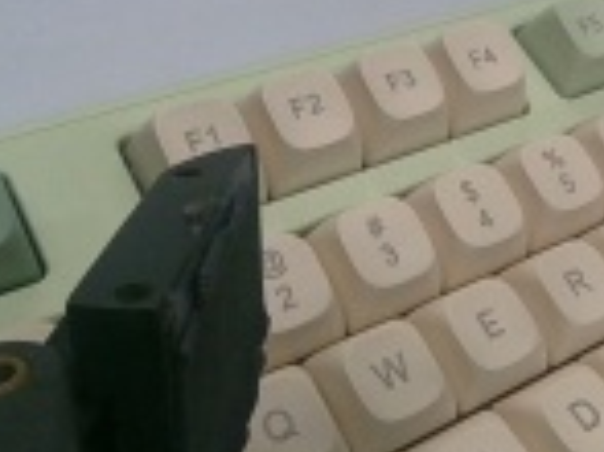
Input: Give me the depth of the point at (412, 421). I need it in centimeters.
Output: Approx. 12.8 centimeters
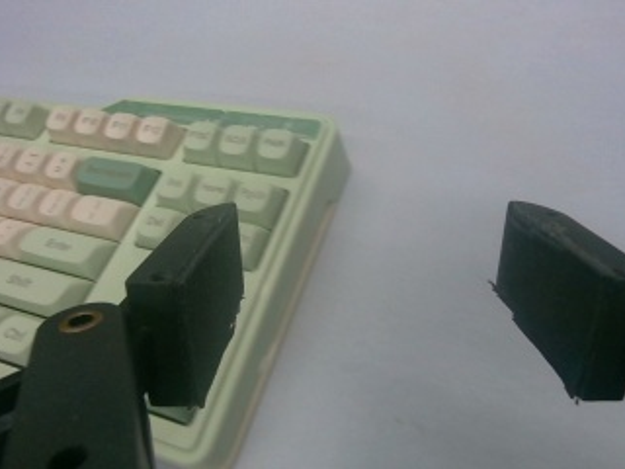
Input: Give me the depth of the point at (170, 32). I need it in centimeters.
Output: Approx. 33.7 centimeters
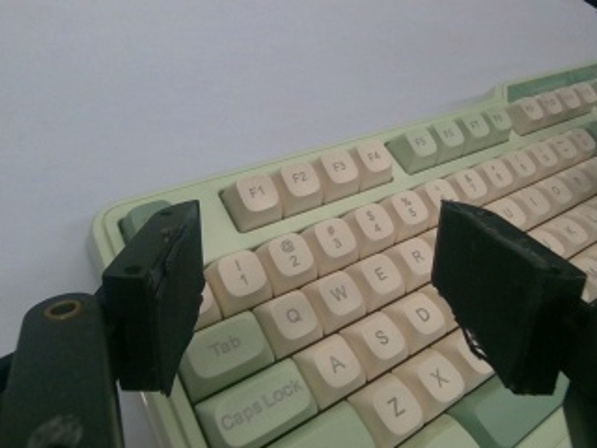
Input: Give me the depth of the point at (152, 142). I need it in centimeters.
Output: Approx. 20.1 centimeters
